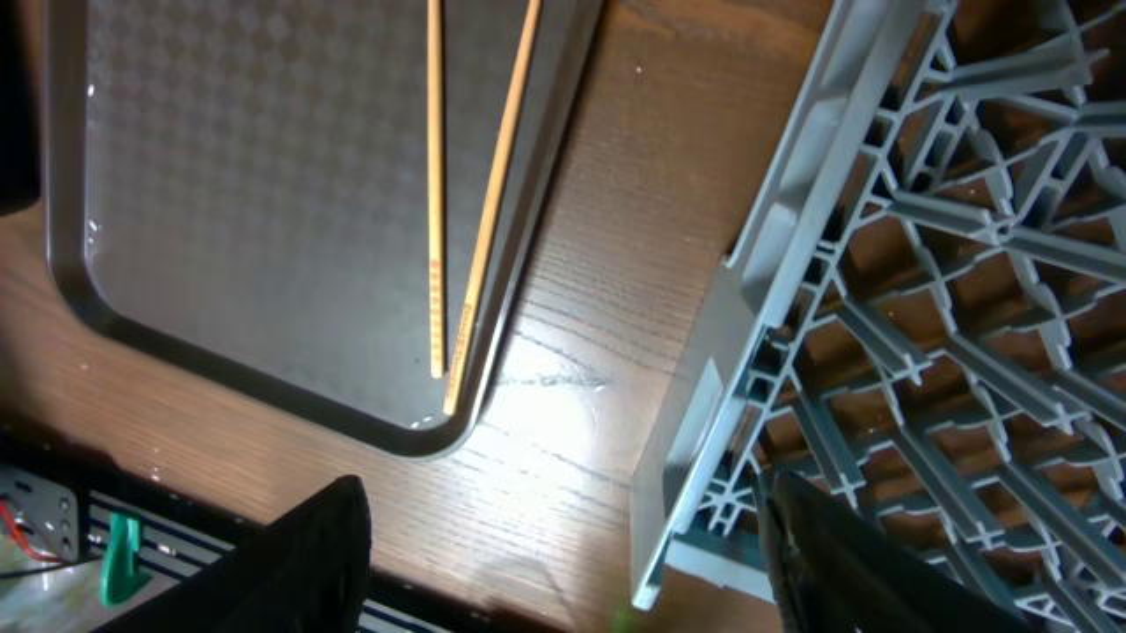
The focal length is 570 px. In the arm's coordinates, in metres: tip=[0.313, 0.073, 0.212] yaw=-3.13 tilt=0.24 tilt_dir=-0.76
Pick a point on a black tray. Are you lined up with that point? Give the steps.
Black tray: at (236, 108)
Spot straight below the gripper: (633, 270)
Gap right in the picture ≈ -0.228 m
Gap up in the picture ≈ 0.088 m
Picture right, in the arm's axes = (cos(yaw), sin(yaw)) = (cos(-3.13), sin(-3.13)) = (-1.000, -0.012)
Picture up, in the arm's axes = (-sin(yaw), cos(yaw)) = (0.012, -1.000)
Move = gap right * picture right + gap up * picture up = -0.228 * (-1.000, -0.012) + 0.088 * (0.012, -1.000) = (0.229, -0.085) m
Goal = tip + move = (0.313, 0.073) + (0.229, -0.085) = (0.542, -0.012) m
Distance to move = sqrt(0.229^2 + (-0.085)^2) = 0.244 m
Lined up (within 0.02 m)? 0.244 >= 0.02, so no
